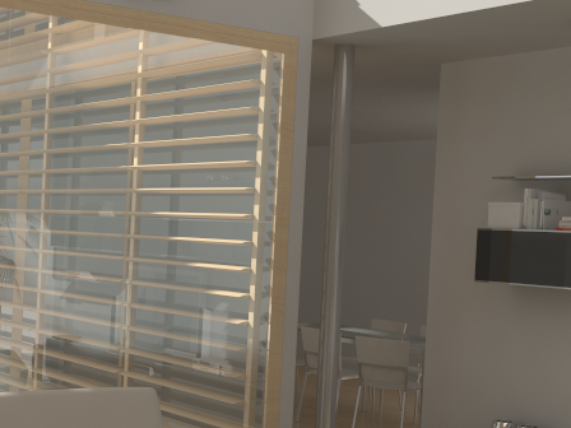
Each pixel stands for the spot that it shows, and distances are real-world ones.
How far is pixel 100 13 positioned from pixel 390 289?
25.7ft

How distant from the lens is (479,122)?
7066 millimetres

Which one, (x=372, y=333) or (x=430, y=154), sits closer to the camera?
(x=372, y=333)

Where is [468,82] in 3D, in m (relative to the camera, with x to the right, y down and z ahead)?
(1.12, -0.81, 7.16)

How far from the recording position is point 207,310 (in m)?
6.20

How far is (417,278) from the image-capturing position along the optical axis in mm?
12725

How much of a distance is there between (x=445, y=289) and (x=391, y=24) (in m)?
1.89

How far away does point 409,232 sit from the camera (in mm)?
12862

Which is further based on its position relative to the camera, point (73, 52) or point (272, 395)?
point (272, 395)

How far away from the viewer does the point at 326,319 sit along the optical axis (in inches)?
263

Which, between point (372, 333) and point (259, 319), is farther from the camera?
point (372, 333)

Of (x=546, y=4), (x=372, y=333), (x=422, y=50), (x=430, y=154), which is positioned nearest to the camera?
(x=546, y=4)

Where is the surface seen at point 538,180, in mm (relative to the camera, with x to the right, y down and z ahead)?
(1439, -188, 6644)

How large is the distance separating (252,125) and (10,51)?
4.93 ft

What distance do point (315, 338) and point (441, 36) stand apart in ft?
12.0

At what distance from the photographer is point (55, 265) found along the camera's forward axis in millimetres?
5614

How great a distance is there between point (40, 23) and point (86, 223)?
40.2 inches

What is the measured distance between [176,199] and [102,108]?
0.65m

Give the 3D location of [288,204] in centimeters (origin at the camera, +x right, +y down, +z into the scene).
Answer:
(2, -5, 653)

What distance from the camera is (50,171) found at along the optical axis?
5.59 m

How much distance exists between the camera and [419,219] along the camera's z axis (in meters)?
12.7

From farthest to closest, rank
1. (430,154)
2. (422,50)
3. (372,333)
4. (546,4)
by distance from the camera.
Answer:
(430,154)
(372,333)
(422,50)
(546,4)

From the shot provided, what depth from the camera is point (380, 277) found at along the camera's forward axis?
13.2 metres
